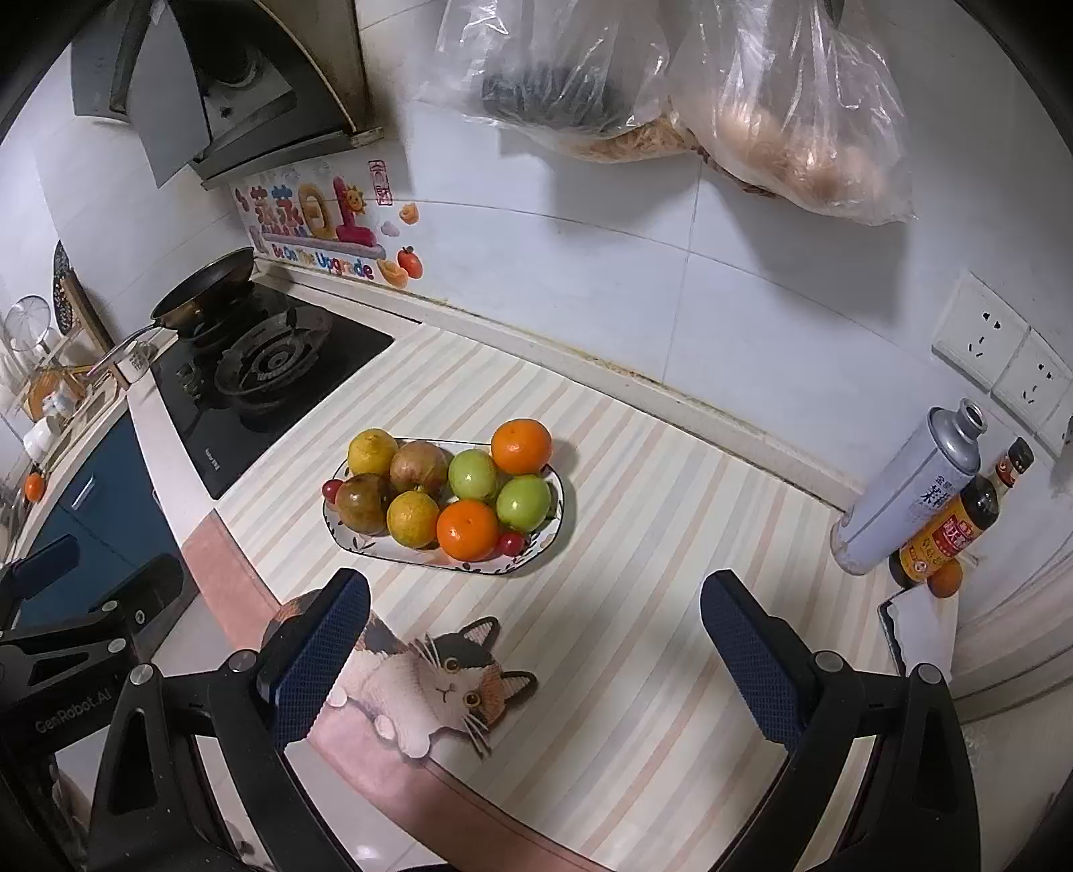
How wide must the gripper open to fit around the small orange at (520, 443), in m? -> 0.063 m or so.
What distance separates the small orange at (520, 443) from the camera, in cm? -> Close to 42.2 cm.
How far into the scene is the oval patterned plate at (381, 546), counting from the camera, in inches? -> It's about 16.7 in away.
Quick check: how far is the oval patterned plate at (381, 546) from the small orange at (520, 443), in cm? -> That's roughly 18.8 cm.
